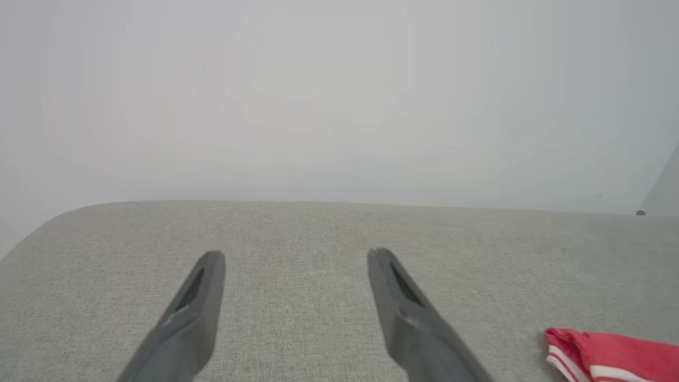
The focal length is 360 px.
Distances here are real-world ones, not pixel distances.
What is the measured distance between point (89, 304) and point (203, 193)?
30.7cm

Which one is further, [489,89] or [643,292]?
[489,89]

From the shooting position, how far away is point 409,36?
51.0 cm

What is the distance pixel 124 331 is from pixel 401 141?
0.47m

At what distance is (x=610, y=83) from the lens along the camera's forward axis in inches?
23.72

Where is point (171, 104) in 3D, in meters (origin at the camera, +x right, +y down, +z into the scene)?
(-0.235, -0.122, 0.478)

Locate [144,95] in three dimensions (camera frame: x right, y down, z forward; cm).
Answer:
(-26.7, -13.1, 46.3)

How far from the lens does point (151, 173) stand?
515 millimetres

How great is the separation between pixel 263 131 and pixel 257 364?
0.37 m

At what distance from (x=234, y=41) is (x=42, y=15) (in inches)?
9.03

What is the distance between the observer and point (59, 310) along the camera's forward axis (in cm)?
24.6

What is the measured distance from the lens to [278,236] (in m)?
0.35

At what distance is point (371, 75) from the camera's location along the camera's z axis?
528 mm

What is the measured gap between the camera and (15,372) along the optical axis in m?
0.20

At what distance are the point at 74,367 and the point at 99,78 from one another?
38.0 cm

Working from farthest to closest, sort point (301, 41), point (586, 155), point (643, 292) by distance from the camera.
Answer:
1. point (586, 155)
2. point (301, 41)
3. point (643, 292)

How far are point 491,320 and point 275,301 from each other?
0.546ft

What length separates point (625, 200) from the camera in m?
0.73

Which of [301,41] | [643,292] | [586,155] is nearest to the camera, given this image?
[643,292]

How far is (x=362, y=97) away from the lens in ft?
1.77

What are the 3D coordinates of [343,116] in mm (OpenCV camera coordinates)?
(4, -112, 547)

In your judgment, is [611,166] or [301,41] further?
[611,166]

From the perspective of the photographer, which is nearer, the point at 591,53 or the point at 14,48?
the point at 14,48
